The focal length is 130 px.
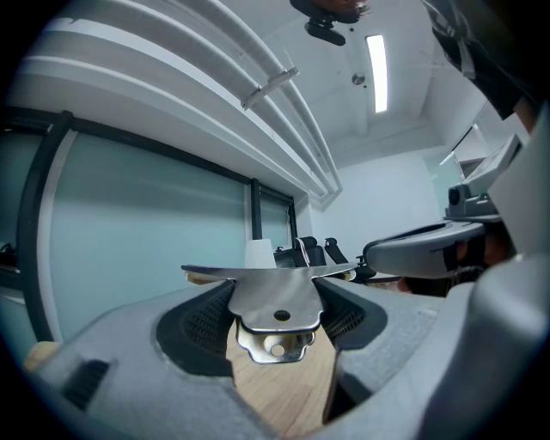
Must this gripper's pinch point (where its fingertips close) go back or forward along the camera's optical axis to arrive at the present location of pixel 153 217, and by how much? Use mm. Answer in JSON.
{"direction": "forward", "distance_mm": 516}

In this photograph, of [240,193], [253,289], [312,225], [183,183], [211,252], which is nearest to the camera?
[253,289]

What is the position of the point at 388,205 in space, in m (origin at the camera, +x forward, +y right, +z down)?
(2.008, 2.209, -0.265)

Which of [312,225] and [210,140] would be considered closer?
[210,140]

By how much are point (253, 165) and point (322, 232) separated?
5.996 ft

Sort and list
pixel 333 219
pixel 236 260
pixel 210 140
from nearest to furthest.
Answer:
pixel 210 140 < pixel 236 260 < pixel 333 219

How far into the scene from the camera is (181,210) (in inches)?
31.10

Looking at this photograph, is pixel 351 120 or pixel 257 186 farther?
pixel 351 120

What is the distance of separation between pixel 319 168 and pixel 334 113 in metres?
1.45

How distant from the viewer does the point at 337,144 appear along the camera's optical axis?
2671 millimetres

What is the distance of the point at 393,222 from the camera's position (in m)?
1.94

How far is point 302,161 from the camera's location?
1.70m

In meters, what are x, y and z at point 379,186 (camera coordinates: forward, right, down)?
(2.131, 2.107, -0.671)

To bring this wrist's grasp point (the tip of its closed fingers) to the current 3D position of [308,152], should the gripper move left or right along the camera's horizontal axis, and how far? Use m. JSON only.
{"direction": "right", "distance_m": 0.363}

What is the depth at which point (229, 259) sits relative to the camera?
1.07 metres

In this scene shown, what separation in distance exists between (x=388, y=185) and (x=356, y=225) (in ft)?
3.46

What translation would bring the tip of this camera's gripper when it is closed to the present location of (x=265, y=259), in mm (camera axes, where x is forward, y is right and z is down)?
(434, -42, 121)

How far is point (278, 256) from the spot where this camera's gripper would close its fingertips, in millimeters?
1543

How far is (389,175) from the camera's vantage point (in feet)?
6.62

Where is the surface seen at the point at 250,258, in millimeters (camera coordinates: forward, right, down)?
(539, -101, 167)

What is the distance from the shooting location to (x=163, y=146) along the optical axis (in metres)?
0.65

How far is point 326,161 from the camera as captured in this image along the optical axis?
1495 mm

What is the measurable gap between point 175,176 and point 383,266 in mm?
1097

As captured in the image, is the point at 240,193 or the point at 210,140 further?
the point at 240,193

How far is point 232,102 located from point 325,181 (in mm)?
1854

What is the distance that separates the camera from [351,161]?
2472mm

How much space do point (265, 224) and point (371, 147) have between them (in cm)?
286.1
